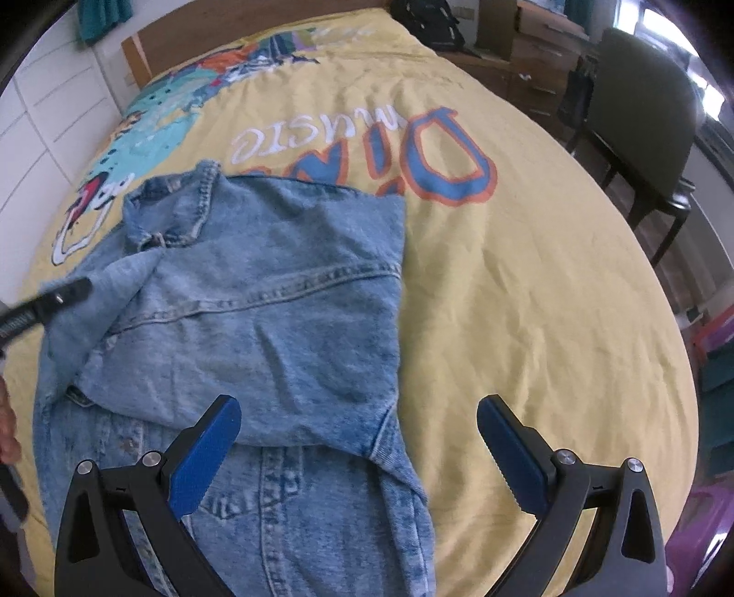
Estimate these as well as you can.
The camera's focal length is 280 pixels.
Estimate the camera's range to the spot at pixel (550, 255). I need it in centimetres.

The camera is 22.1 cm from the spot at pixel (550, 255).

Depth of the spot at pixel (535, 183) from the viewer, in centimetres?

Somewhere near 27.2 cm.

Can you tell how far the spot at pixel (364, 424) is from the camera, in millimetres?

That's 161 mm.

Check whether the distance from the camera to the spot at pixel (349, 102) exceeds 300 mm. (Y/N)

Y

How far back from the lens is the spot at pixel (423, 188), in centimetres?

Its depth is about 26.2 cm.

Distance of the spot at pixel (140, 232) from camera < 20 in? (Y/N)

Y

